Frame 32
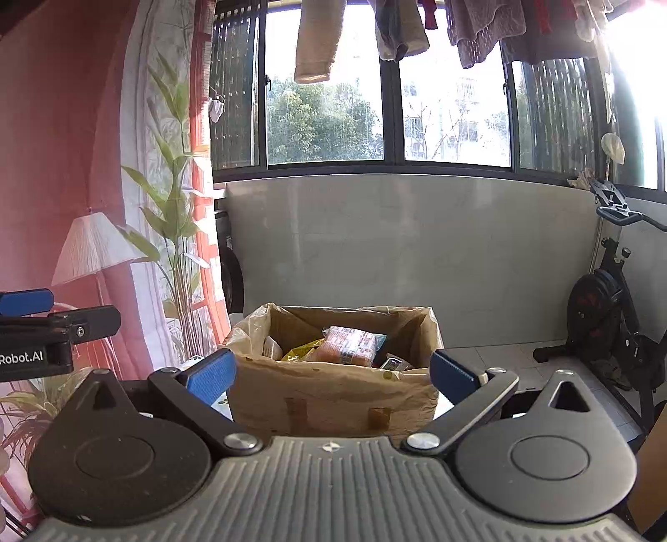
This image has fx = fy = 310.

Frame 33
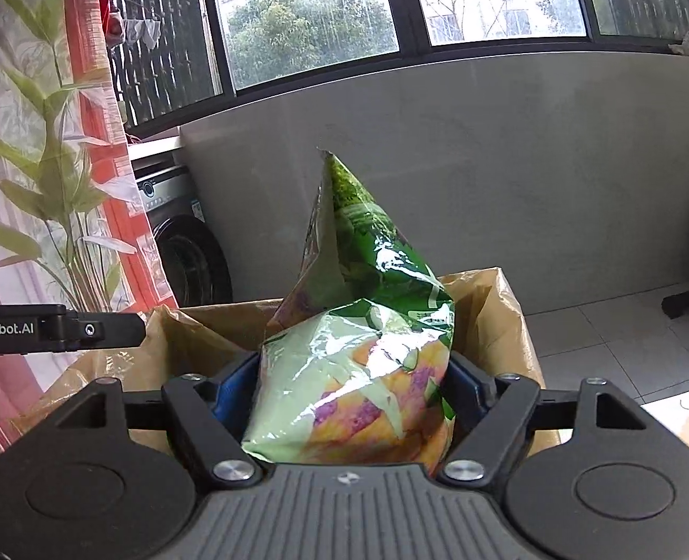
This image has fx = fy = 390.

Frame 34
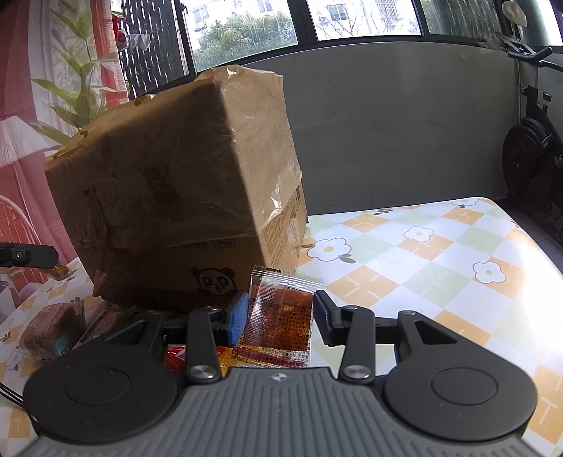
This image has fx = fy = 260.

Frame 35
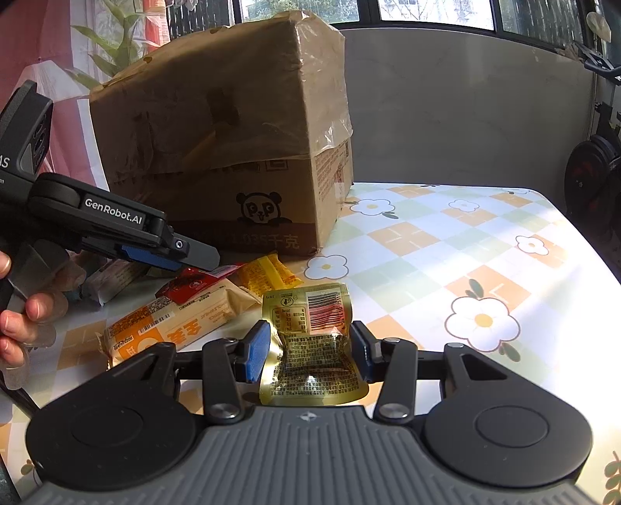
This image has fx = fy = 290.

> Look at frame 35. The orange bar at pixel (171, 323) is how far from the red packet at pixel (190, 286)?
Between the red packet at pixel (190, 286) and the orange bar at pixel (171, 323), the distance is 0.04m.
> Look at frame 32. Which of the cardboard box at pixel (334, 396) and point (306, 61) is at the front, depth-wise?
Of the cardboard box at pixel (334, 396) and point (306, 61), the camera is closer to the cardboard box at pixel (334, 396).
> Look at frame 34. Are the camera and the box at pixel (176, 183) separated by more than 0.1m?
Yes.
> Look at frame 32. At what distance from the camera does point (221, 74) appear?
From the lens, point (221, 74) is about 1.59m away.
